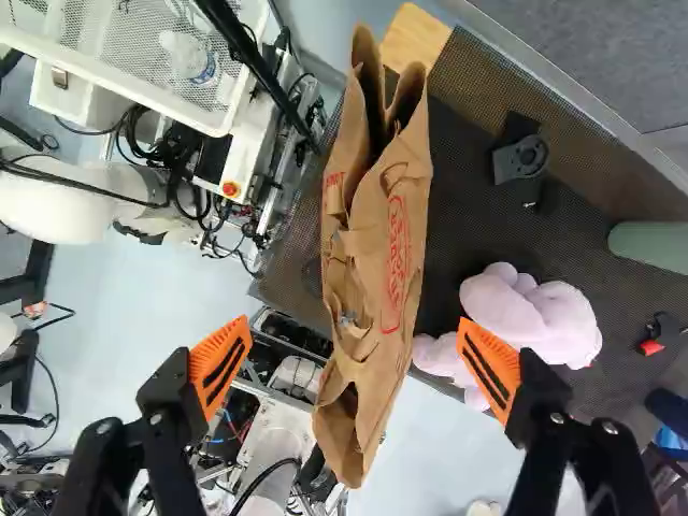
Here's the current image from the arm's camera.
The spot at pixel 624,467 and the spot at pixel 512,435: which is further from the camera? The spot at pixel 512,435 is further away.
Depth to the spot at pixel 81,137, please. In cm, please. Looks like 105.0 centimeters.
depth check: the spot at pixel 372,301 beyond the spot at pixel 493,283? no
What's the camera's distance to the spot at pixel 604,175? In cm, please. Looks like 49.0 centimeters.
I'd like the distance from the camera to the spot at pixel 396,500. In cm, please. Its depth is about 157.4 centimeters.
